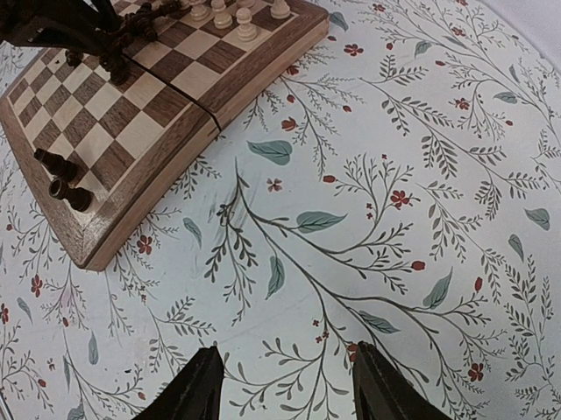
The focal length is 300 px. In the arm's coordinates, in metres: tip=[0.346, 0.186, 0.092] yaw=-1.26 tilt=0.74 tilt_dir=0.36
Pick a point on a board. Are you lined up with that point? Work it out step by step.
Board: at (131, 136)
Spot straight below the gripper: (292, 332)
Gap right in the picture ≈ -0.112 m
Gap up in the picture ≈ 0.133 m
Picture right, in the arm's axes = (cos(yaw), sin(yaw)) = (cos(-1.26), sin(-1.26)) = (0.306, -0.952)
Picture up, in the arm's axes = (-sin(yaw), cos(yaw)) = (0.952, 0.306)
Move = gap right · picture right + gap up · picture up = -0.112 · (0.306, -0.952) + 0.133 · (0.952, 0.306) = (0.092, 0.147) m
Goal = tip + move = (0.346, 0.186) + (0.092, 0.147) = (0.438, 0.333) m
Length of the move = √(0.092² + 0.147²) = 0.173 m
Lined up (within 0.02 m)? 0.173 ≥ 0.02, so no
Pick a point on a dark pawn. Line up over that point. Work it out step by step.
Dark pawn: at (79, 197)
Spot straight below the gripper: (292, 332)
Gap right in the picture ≈ -0.143 m
Gap up in the picture ≈ 0.085 m
Picture right, in the arm's axes = (cos(yaw), sin(yaw)) = (cos(-1.26), sin(-1.26)) = (0.306, -0.952)
Picture up, in the arm's axes = (-sin(yaw), cos(yaw)) = (0.952, 0.306)
Move = gap right · picture right + gap up · picture up = -0.143 · (0.306, -0.952) + 0.085 · (0.952, 0.306) = (0.037, 0.162) m
Goal = tip + move = (0.346, 0.186) + (0.037, 0.162) = (0.383, 0.348) m
Length of the move = √(0.037² + 0.162²) = 0.166 m
Lined up before moving (within 0.02 m)? 0.166 ≥ 0.02, so no
